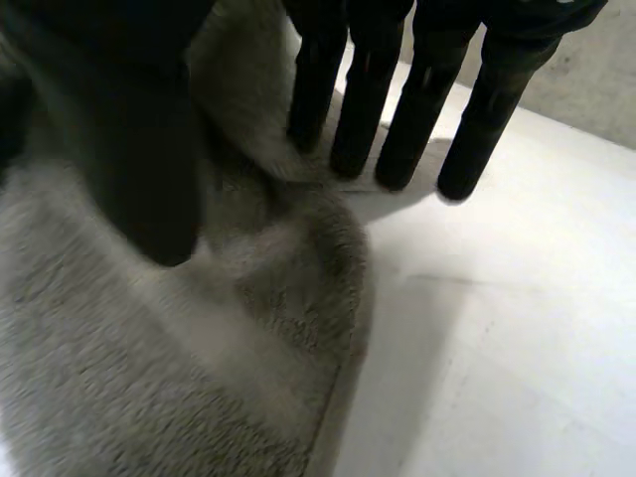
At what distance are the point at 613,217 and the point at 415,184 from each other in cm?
17.7

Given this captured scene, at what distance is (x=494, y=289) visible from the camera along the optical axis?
0.676 ft

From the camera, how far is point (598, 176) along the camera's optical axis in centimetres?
39.7

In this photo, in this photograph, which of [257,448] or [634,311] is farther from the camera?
[634,311]

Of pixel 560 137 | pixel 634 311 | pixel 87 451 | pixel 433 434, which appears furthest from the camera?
pixel 560 137

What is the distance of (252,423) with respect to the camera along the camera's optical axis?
0.12m

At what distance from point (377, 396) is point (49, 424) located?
0.10m

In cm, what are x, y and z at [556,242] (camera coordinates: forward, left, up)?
(26.1, -16.3, -0.5)

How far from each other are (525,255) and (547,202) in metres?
0.10

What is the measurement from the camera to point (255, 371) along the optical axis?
12.9 cm

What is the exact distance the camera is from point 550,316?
19.9 cm

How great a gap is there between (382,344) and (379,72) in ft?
0.34

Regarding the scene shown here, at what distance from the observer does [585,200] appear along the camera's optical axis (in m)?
0.33

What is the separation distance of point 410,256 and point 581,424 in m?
0.10

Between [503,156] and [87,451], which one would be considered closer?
[87,451]

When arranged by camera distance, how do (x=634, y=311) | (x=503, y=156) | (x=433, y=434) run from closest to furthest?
(x=433, y=434), (x=634, y=311), (x=503, y=156)

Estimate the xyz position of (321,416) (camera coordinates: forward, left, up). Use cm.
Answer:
(12.6, -0.2, -5.9)

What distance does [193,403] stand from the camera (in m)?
0.12

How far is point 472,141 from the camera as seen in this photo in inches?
4.77

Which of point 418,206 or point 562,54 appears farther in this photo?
point 562,54

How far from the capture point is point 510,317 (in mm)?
191

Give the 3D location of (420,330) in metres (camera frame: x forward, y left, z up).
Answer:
(0.172, -0.047, -0.042)

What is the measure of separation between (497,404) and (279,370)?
86 millimetres
